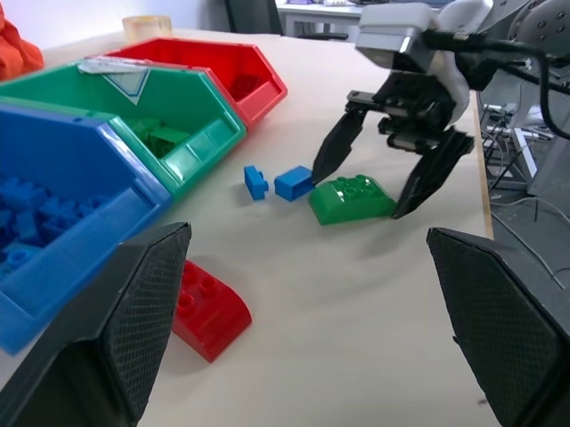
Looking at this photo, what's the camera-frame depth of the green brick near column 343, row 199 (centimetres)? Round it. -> Close to 24cm.
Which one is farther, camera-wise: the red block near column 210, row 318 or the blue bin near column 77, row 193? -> I'd go with the blue bin.
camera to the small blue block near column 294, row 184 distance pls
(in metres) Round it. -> Approximately 0.26m.
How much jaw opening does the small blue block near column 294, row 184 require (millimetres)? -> 21mm or so.
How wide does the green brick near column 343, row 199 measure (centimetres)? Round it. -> 3cm or so.
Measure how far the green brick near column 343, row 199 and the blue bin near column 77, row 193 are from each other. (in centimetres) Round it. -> Approximately 18cm.
